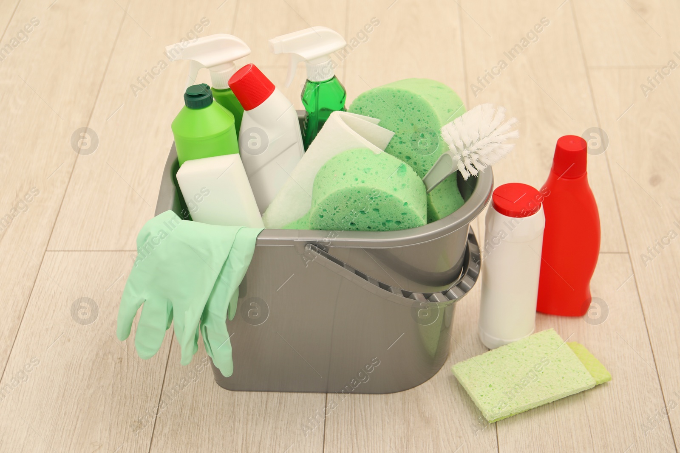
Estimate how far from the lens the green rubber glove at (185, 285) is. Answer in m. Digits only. 1.118
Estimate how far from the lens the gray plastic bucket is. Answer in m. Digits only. 1.160
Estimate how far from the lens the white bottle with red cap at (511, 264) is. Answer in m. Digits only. 1.223
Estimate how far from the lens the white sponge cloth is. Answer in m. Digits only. 1.159
